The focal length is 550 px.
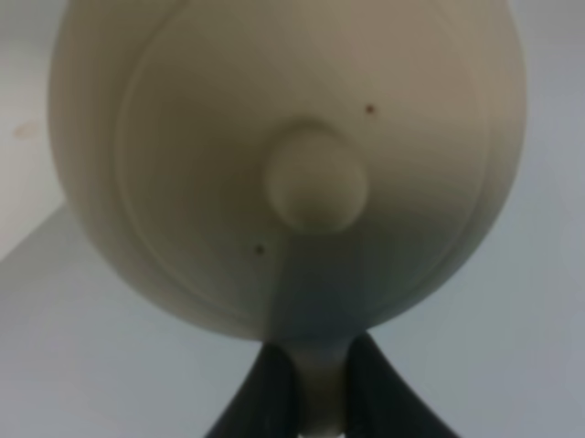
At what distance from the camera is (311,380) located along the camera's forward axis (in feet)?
0.35

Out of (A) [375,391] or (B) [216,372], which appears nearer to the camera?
(A) [375,391]

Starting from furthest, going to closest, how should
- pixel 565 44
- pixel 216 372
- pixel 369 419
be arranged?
pixel 216 372 → pixel 565 44 → pixel 369 419

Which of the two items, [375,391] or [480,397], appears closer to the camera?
[375,391]

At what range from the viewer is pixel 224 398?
30.9 centimetres

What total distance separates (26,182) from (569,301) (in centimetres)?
26.7

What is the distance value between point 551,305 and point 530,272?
1.8cm

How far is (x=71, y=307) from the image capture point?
12.71 inches

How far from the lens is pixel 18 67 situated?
192mm

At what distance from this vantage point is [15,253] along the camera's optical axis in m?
0.32

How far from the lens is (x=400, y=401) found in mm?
88

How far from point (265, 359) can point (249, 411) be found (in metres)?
0.02

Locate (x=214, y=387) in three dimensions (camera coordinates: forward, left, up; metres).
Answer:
(0.309, 0.043, -0.092)

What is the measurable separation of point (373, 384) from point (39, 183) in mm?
238

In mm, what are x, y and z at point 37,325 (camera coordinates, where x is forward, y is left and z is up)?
(328, 149, -61)

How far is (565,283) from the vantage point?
0.855 ft

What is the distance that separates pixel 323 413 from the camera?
108 mm

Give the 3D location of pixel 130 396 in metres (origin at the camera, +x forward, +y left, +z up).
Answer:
(0.317, 0.091, -0.099)

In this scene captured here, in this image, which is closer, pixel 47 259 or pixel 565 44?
pixel 565 44

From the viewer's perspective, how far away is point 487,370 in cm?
28.5

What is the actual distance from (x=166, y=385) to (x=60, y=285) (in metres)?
0.09

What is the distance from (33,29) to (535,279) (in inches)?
9.33

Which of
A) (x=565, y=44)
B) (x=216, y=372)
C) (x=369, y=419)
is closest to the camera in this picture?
(x=369, y=419)
